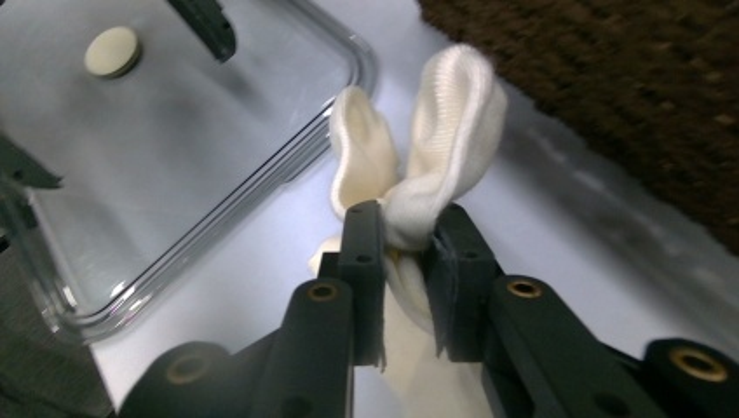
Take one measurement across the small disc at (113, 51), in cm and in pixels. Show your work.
Real size ≈ 3.7 cm
Opposite edges: (91, 74), (135, 31)
Size in the image = √((135 − 91)² + (74 − 31)²) = 62 px
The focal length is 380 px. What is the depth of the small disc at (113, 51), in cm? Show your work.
Depth = focal length × real size / size in the image = 380 × 3.7 / 62 = 22.7 cm
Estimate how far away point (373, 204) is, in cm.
9.9
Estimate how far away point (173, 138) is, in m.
0.20
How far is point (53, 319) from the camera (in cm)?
17.8
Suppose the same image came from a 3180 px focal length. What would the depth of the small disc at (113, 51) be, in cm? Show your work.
Depth = focal length × real size / size in the image = 3180 × 3.7 / 62 = 189.8 cm
